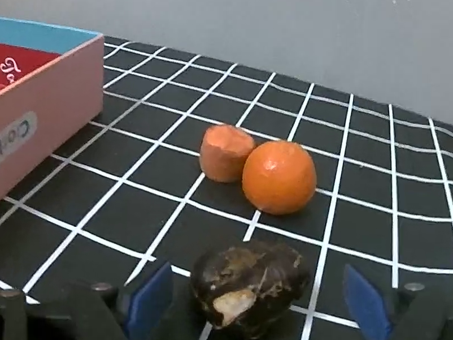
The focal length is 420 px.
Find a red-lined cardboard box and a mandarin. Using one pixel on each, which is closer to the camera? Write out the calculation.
Red-lined cardboard box: pixel (2, 147), depth ≈ 18.3 cm
Mandarin: pixel (279, 176), depth ≈ 21.2 cm
Depths: 18.3 < 21.2
Answer: red-lined cardboard box
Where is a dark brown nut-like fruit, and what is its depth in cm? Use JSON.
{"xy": [248, 288], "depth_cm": 14.3}
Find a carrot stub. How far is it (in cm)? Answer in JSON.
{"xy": [223, 153], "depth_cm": 23.5}
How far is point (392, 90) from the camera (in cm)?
41.2
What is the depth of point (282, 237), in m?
0.214
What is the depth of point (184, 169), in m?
0.249
